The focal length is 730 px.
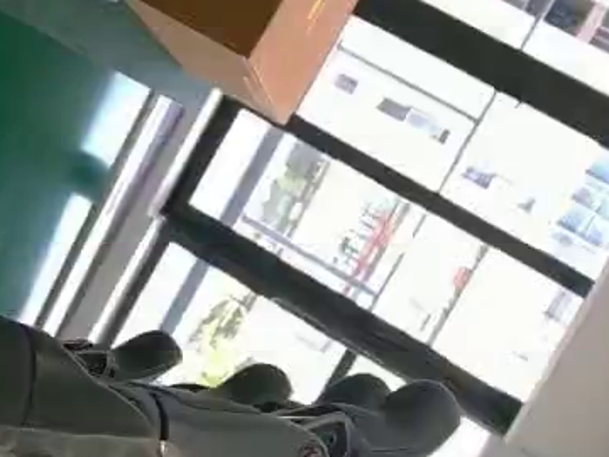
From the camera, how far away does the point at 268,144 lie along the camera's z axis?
289.2cm

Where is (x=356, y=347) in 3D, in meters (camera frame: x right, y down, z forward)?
(0.197, 0.465, 2.913)

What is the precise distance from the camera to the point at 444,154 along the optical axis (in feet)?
9.26

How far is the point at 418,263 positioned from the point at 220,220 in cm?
79.6

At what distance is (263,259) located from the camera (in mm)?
2924

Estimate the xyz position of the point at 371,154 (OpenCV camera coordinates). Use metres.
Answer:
(0.255, -0.288, 2.854)

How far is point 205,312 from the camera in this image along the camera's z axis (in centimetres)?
299.3

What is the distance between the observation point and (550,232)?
2798 mm

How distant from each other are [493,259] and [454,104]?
61.0cm

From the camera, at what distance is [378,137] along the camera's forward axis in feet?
9.34

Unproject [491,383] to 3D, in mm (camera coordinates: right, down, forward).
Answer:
(709, 589, 2867)

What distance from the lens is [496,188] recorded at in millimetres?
2810

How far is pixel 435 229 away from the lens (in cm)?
284.5

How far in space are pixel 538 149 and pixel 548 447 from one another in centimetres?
107.6

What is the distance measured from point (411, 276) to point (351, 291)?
24.3 cm

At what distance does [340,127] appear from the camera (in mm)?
2858

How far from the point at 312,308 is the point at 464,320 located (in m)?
0.59

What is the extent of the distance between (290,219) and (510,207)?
2.754ft
